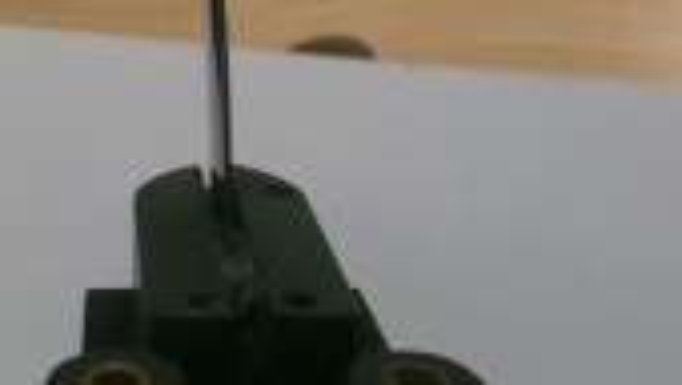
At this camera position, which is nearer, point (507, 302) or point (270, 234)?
point (270, 234)

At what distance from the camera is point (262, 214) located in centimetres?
9.9

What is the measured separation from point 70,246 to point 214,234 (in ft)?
0.867

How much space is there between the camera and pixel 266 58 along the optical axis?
40.5 cm

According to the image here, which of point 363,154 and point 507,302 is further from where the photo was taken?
point 363,154

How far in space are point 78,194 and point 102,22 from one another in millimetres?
161

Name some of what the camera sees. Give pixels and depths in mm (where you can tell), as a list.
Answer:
- worktop (595,214): 321 mm
- spoon (214,94)

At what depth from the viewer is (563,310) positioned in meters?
0.297

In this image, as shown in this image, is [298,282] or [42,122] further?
[42,122]

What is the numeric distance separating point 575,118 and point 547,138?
0.014 m

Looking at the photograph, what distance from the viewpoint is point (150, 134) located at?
381 mm

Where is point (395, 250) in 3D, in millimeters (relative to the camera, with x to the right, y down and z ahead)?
(18, 21, 321)

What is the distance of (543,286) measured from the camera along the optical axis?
0.997 ft

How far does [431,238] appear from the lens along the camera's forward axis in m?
0.323

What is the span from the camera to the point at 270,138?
369 millimetres

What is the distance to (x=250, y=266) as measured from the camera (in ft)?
0.291

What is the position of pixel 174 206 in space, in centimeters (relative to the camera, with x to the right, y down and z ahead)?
(-2.1, 0.2, 10.7)

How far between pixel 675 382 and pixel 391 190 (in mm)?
114
